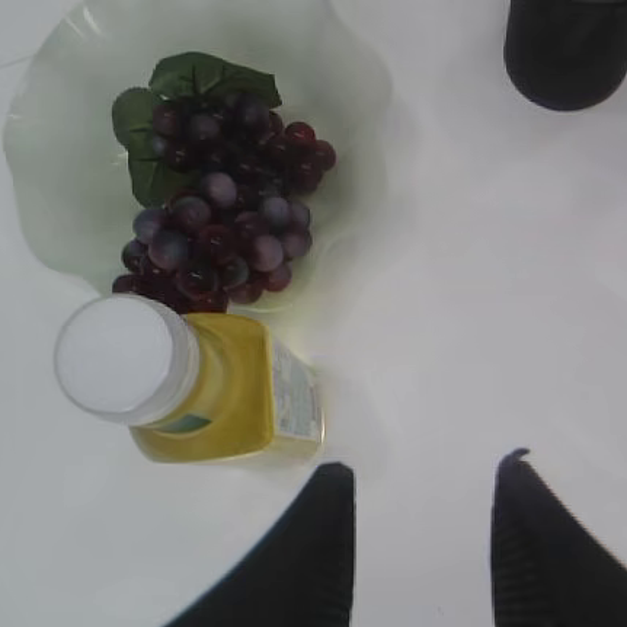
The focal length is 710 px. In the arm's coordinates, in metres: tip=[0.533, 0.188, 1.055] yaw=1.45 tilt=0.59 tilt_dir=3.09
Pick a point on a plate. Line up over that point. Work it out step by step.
Plate: pixel (45, 160)
Spot straight below the gripper: (437, 492)
Offset right in the image ≈ -0.224 m
Offset up in the image ≈ 0.184 m
Image right, in the arm's axes = (cos(yaw), sin(yaw)) = (cos(1.45), sin(1.45)) = (0.121, 0.993)
Image up, in the arm's axes = (-sin(yaw), cos(yaw)) = (-0.993, 0.121)
Move = offset right × image right + offset up × image up = -0.224 × (0.121, 0.993) + 0.184 × (-0.993, 0.121) = (-0.210, -0.200) m
New position = tip + move = (0.533, 0.188) + (-0.210, -0.200) = (0.323, -0.012) m
Length of the move = √((-0.210)² + (-0.200)²) = 0.290 m
Lined up already (within 0.02 m)? 0.290 ≥ 0.02, so no
